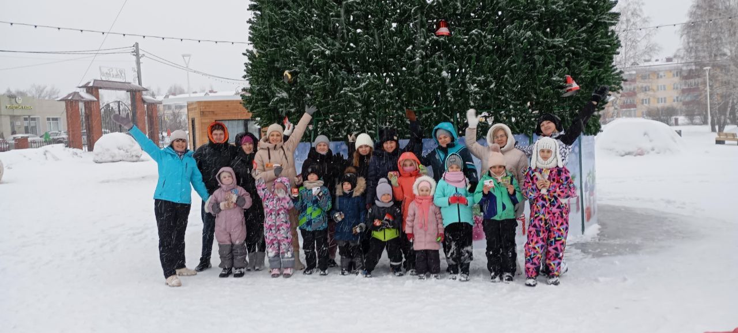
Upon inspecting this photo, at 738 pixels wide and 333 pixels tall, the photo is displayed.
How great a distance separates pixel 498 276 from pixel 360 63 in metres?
2.98

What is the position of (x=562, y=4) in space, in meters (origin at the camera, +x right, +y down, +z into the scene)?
(2.33, -1.94, 5.90)

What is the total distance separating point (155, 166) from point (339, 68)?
61.0 feet

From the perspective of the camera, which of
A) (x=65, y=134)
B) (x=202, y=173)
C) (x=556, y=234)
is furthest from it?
(x=65, y=134)

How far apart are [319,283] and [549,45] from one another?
391cm

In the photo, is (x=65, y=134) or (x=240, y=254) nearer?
(x=240, y=254)

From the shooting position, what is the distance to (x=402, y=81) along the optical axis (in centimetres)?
596

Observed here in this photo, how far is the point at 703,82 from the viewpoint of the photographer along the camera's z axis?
3934 centimetres

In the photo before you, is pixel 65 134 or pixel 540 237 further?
pixel 65 134

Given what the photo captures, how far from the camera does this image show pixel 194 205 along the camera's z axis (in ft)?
38.6

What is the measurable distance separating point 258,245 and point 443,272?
2.27m

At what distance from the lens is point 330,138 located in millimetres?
6621

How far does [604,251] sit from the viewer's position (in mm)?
6121

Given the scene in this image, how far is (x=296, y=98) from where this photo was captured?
6.37 m

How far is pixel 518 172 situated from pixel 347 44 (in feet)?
8.33

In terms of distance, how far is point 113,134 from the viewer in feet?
79.3

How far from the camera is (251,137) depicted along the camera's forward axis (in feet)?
19.8

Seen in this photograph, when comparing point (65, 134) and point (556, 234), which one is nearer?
point (556, 234)

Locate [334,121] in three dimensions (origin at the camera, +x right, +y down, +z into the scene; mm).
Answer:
(-453, -594, 6473)

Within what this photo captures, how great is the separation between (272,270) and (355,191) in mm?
1311

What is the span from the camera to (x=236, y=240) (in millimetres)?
5605

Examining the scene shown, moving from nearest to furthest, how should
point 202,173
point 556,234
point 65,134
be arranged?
1. point 556,234
2. point 202,173
3. point 65,134

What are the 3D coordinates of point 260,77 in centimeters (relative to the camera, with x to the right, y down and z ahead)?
(-146, -120, 663)
